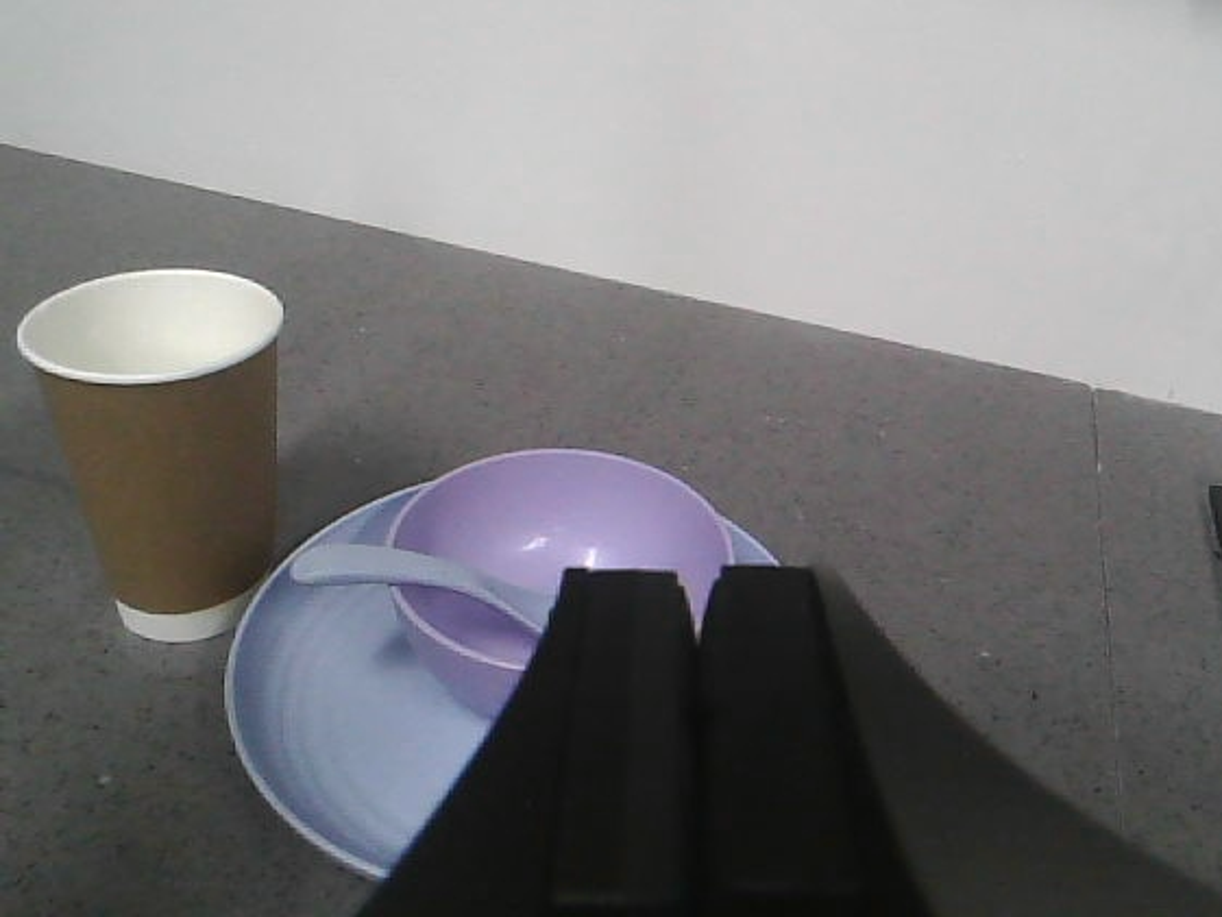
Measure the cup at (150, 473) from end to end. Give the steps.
Physical size ≈ 14.6 cm
Endpoints: (150, 271), (150, 637)
Size in pixels = 637 - 271 = 366 px
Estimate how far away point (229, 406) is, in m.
0.395
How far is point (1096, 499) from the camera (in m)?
0.597
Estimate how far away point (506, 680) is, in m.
0.365
